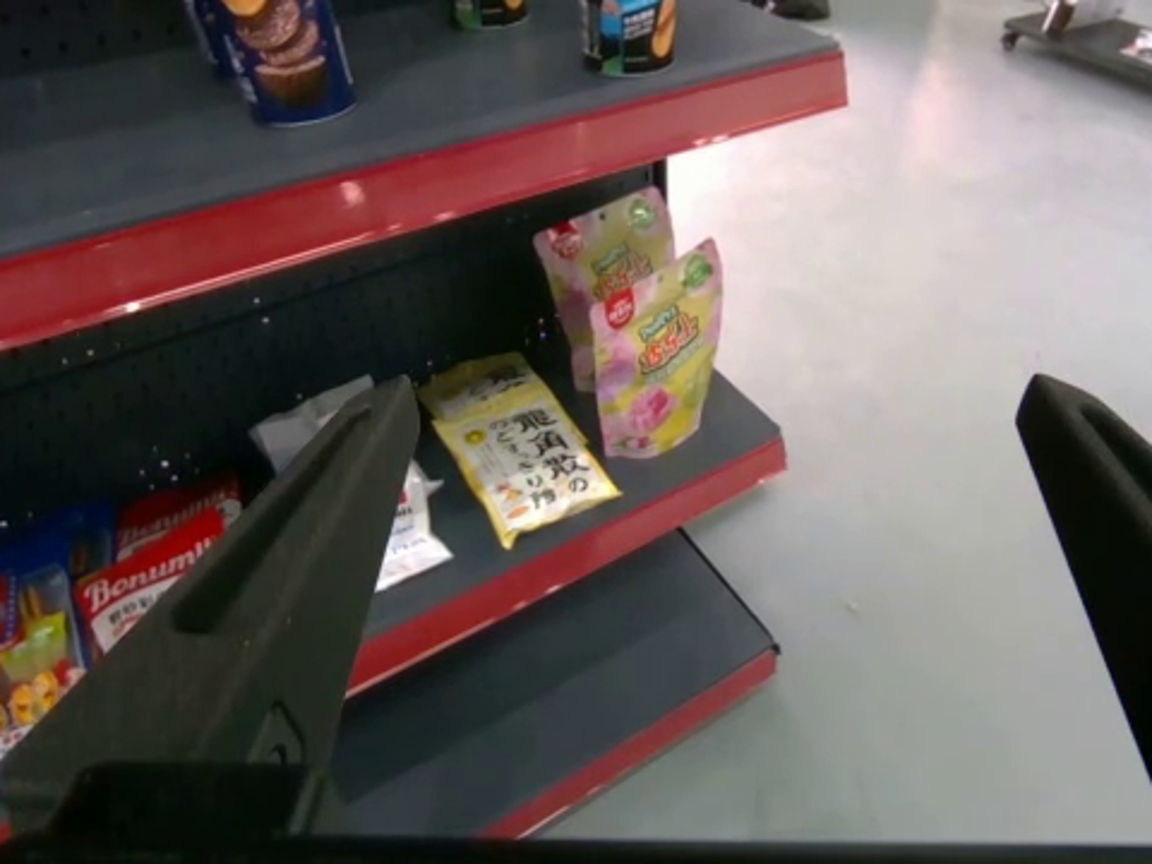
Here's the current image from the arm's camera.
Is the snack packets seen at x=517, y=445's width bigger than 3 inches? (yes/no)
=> yes
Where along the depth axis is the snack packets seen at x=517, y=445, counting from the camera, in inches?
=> approx. 32.9 inches
